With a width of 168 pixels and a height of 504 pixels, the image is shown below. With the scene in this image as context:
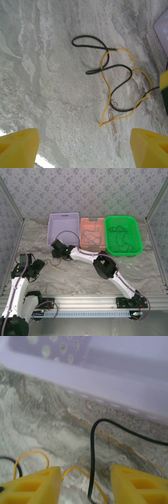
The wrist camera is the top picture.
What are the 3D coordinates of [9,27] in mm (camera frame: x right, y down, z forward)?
(-80, -61, 145)

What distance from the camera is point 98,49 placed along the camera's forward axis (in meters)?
0.20

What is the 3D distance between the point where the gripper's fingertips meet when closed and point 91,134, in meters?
0.13

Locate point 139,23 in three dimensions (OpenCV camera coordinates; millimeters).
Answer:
(90, -97, 222)

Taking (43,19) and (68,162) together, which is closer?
(43,19)

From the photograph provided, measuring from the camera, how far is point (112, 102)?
221 mm

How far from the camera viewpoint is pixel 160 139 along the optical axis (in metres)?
0.07

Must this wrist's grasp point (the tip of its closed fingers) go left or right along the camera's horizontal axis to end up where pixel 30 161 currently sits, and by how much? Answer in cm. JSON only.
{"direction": "left", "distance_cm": 3.3}

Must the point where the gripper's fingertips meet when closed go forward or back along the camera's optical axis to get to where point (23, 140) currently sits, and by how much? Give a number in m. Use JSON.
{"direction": "back", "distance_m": 0.020}

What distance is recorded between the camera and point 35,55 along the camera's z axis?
16.1 centimetres

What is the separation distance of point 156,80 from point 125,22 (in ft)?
0.41

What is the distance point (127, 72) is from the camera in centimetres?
22.6

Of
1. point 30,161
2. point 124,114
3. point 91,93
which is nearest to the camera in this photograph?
point 30,161

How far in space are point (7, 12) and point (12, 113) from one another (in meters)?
0.11

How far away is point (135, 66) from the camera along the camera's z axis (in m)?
0.23

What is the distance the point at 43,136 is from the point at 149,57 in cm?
21.4

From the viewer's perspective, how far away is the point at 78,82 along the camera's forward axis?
190mm

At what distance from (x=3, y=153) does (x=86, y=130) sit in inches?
6.22

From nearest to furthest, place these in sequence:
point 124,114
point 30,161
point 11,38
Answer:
point 30,161 → point 11,38 → point 124,114

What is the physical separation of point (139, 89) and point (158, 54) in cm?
7.6

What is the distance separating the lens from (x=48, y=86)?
0.17 meters

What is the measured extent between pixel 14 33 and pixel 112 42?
131 mm

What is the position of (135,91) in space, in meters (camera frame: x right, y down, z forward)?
(0.091, 0.014, 0.241)

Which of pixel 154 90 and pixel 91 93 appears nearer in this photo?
pixel 91 93

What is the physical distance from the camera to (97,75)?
0.20 meters

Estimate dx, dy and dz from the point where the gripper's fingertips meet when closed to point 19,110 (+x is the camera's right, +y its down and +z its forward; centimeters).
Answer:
(-7.7, -0.4, 6.9)
